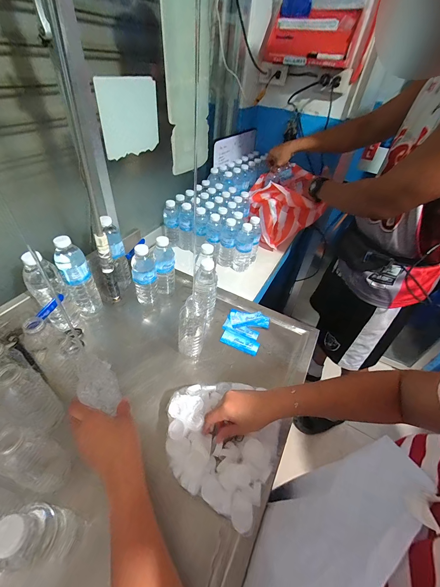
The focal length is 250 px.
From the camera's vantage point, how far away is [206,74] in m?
0.843

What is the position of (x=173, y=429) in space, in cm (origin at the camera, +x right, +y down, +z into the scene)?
(-8.2, 23.8, 44.4)

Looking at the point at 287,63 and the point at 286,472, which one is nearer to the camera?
the point at 287,63

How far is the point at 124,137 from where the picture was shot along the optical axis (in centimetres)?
67.5

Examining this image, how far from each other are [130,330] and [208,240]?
39.5 cm

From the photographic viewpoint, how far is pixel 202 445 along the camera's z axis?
0.427 metres

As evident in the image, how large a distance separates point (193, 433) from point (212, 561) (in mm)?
165

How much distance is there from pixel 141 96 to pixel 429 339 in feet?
7.780

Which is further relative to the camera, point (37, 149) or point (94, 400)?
point (37, 149)

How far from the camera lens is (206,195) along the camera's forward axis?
36.95 inches

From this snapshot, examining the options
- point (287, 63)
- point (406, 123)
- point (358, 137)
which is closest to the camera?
point (406, 123)

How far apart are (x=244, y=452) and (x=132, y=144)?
78.6 centimetres

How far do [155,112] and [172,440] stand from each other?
843 mm

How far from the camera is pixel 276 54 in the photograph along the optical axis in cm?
101.2

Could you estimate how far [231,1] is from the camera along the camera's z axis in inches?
34.53

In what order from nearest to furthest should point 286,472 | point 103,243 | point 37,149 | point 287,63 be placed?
point 103,243 < point 37,149 < point 287,63 < point 286,472

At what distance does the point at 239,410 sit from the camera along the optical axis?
41.6 centimetres

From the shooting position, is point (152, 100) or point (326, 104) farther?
point (326, 104)

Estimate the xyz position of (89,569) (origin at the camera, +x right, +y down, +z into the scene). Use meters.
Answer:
(-0.184, 0.386, 0.354)

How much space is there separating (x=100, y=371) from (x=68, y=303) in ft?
1.034

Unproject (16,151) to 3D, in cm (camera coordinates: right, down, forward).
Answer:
(-56.7, -39.5, 70.5)

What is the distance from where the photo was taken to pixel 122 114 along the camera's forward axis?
649mm

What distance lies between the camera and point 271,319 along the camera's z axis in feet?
2.289
